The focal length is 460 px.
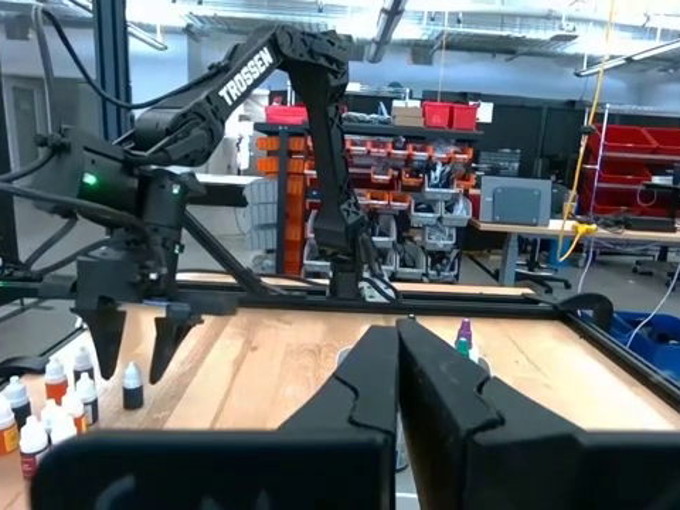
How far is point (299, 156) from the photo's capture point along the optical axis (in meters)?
2.417

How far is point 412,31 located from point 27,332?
13.514 ft

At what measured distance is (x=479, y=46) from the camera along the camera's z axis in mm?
4598

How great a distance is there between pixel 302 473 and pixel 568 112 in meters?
4.681

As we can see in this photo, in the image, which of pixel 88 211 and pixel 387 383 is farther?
pixel 88 211

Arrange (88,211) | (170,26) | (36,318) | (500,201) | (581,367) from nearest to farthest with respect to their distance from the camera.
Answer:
1. (88,211)
2. (581,367)
3. (500,201)
4. (36,318)
5. (170,26)

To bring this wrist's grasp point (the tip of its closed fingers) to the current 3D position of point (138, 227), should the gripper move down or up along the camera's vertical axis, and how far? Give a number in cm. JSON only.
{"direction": "up", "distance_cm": 4.5}

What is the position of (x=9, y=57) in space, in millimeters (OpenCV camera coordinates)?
(-3161, -1889, 4441)

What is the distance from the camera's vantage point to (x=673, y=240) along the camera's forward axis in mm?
2217

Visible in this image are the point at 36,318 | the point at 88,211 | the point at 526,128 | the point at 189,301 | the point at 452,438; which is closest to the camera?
the point at 452,438

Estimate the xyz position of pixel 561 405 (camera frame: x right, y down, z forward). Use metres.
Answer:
(0.243, 0.166, 0.496)

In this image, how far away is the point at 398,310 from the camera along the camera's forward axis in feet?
2.459

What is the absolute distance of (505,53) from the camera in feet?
15.147

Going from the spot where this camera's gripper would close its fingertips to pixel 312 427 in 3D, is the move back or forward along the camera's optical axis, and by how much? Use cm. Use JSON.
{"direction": "back", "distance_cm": 5.0}

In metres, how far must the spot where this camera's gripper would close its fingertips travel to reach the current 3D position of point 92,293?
0.393

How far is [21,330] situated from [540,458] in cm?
307.0

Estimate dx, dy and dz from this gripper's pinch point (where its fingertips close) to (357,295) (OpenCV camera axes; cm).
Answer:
(1.7, 4.8, 65.6)

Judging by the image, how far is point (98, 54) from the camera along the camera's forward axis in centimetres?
66.9

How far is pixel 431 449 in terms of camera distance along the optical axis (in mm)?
76

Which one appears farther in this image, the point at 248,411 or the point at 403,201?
the point at 403,201

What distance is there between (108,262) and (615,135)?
4.167 metres

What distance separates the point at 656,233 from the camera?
7.451 ft

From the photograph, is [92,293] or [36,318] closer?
[92,293]

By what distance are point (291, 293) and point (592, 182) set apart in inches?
141.67

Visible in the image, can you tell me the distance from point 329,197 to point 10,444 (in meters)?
0.476

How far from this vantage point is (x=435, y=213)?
2.241 m

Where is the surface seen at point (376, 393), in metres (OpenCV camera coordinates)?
(0.005, 0.021, 0.069)
